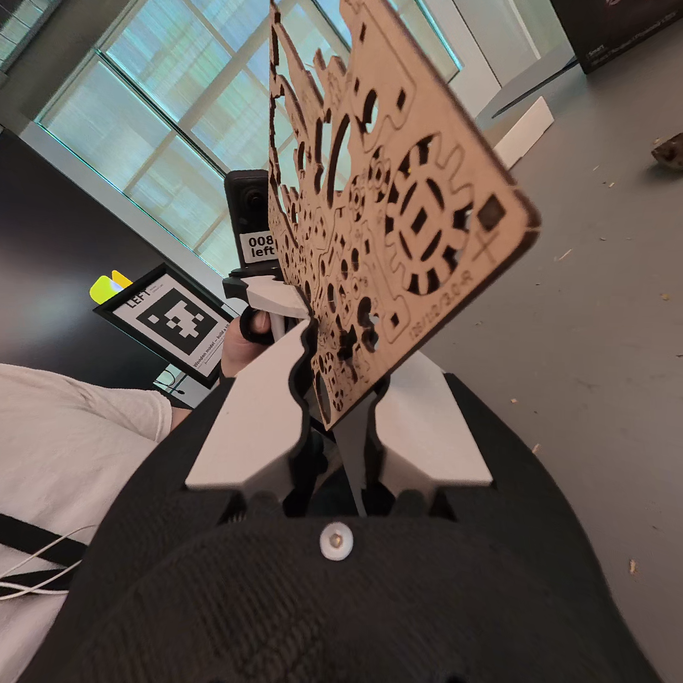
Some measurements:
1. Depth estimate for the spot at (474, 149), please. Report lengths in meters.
In camera coordinates, the spot at (474, 149) has a depth of 0.047 meters.
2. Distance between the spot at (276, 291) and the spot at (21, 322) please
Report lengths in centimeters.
In the real scene, the spot at (276, 291) and the spot at (21, 322) are separated by 169.5 centimeters, point to point.
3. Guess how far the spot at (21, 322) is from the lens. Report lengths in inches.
The distance between the lens and the spot at (21, 322) is 48.4 inches.
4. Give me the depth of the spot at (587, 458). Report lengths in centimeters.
Relative to the camera, the spot at (587, 458) sits at a depth of 11.2 centimeters.
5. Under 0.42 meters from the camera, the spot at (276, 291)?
Yes
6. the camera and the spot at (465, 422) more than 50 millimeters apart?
Yes
